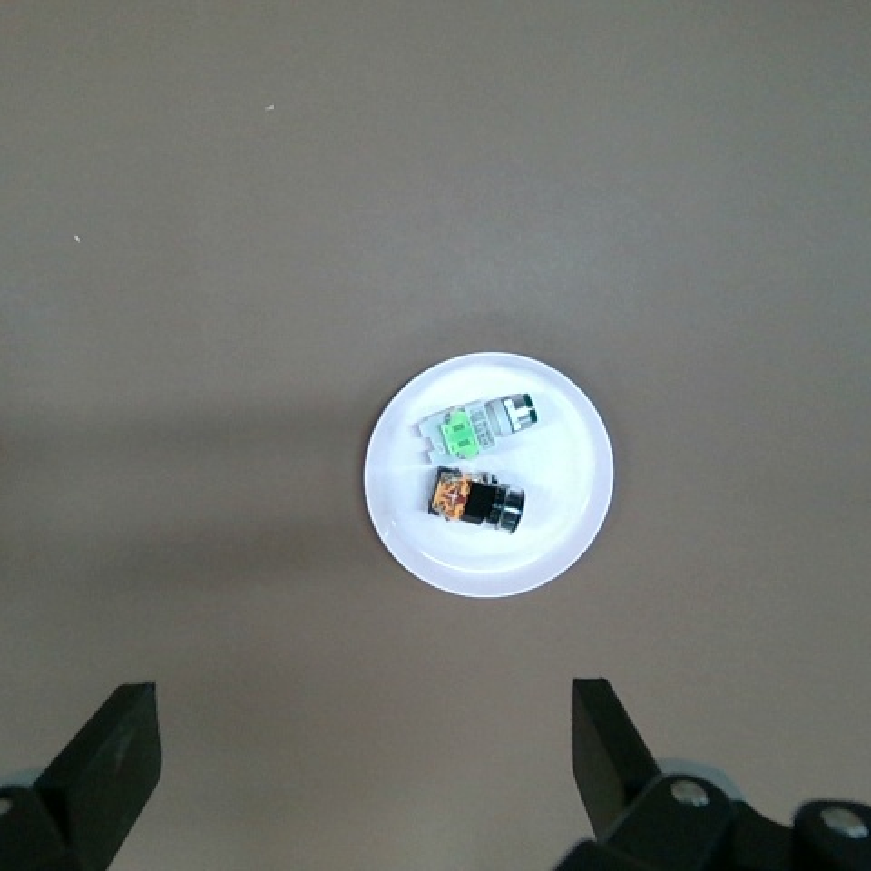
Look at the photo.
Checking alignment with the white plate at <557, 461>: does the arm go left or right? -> Hmm, right.
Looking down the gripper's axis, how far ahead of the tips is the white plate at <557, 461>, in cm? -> Approximately 36.6 cm.
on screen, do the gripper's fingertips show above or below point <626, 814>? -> The gripper's fingertips appear above point <626, 814> in the picture.
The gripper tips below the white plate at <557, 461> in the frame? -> Yes.
